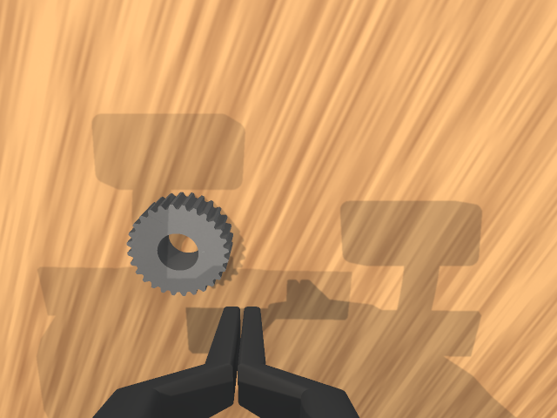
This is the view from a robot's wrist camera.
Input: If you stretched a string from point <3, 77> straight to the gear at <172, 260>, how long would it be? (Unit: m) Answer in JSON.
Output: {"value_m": 0.095}
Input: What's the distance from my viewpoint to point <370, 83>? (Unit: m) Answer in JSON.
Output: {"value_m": 0.141}
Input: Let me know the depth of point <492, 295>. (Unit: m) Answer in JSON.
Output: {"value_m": 0.174}
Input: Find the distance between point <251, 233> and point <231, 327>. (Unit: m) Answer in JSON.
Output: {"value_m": 0.069}
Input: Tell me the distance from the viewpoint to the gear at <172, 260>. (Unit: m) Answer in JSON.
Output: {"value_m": 0.156}
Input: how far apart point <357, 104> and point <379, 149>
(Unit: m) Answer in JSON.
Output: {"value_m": 0.020}
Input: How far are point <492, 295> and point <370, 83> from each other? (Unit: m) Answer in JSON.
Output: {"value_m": 0.115}
